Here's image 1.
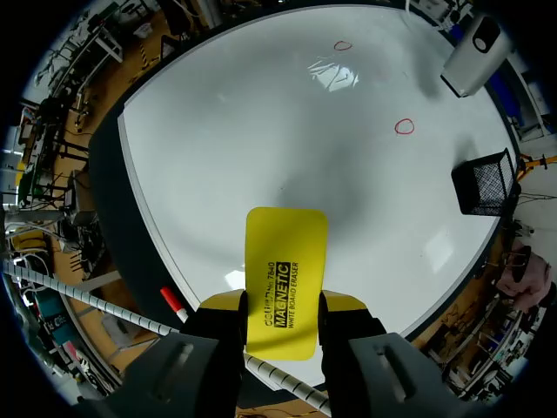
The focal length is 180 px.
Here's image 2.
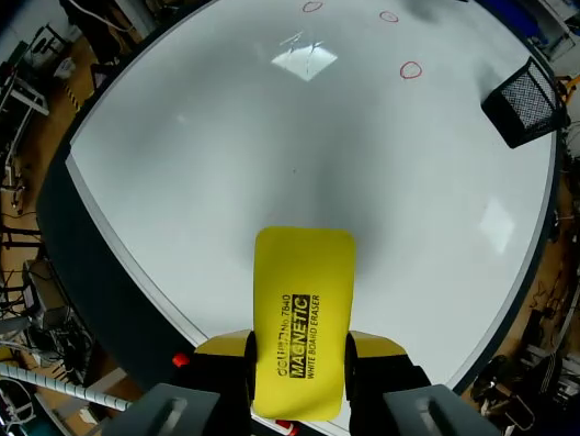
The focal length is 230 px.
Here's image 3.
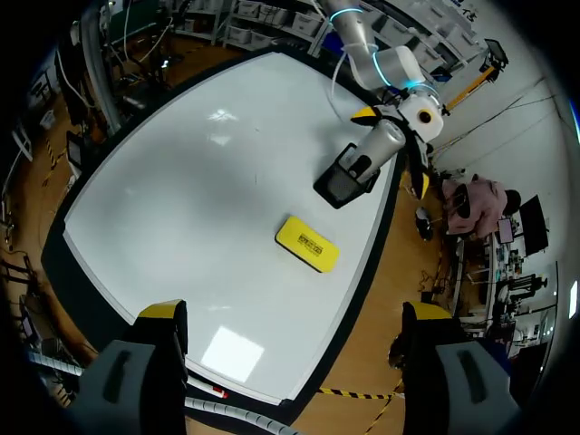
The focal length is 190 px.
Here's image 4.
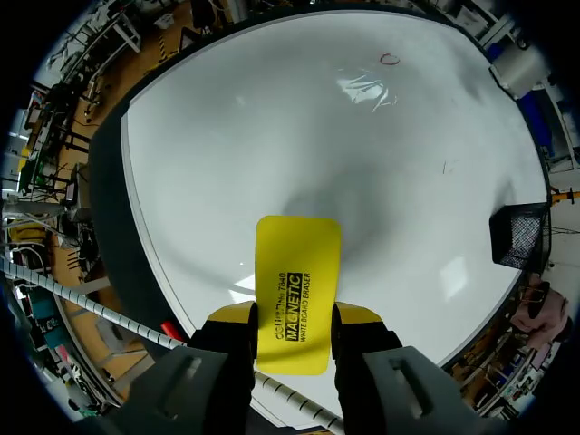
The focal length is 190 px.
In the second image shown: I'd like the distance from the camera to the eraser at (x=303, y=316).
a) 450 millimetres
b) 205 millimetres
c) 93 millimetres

c) 93 millimetres

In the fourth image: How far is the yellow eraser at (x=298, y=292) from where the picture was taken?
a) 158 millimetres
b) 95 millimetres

b) 95 millimetres

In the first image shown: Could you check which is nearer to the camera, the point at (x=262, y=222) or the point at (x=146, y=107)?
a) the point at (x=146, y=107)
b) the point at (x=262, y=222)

b) the point at (x=262, y=222)

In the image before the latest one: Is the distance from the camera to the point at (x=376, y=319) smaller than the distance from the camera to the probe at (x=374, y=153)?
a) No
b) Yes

a) No

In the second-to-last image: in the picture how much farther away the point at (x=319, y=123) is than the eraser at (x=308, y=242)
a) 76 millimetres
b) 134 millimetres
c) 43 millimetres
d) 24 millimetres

b) 134 millimetres

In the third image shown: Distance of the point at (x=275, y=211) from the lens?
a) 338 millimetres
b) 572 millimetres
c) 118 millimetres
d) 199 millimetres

a) 338 millimetres

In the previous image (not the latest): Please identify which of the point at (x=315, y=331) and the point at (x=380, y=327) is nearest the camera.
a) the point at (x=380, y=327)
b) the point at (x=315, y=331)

b) the point at (x=315, y=331)

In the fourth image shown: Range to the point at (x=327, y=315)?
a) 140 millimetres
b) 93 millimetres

b) 93 millimetres

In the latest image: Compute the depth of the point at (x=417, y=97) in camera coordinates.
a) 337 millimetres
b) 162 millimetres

b) 162 millimetres

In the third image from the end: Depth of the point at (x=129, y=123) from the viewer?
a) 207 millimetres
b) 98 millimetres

a) 207 millimetres

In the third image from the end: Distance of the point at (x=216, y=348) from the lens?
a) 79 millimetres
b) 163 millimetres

a) 79 millimetres

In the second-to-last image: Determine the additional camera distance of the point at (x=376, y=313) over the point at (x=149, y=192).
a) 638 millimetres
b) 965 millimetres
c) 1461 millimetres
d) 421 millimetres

b) 965 millimetres

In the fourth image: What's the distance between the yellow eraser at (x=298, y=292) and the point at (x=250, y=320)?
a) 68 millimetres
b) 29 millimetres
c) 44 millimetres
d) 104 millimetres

b) 29 millimetres

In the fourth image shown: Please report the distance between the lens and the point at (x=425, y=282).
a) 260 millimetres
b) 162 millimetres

b) 162 millimetres

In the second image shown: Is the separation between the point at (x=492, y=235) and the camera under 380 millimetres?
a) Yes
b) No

a) Yes

